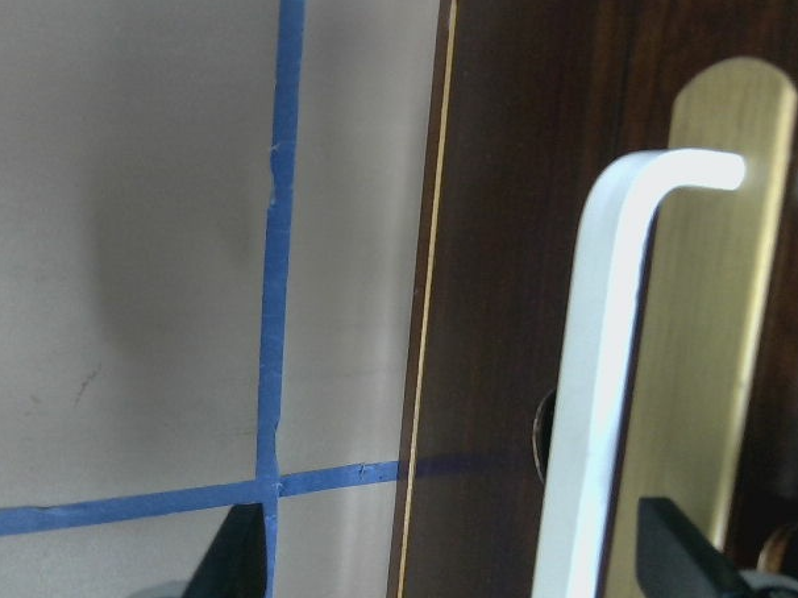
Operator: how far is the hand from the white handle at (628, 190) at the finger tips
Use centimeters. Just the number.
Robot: 9.3
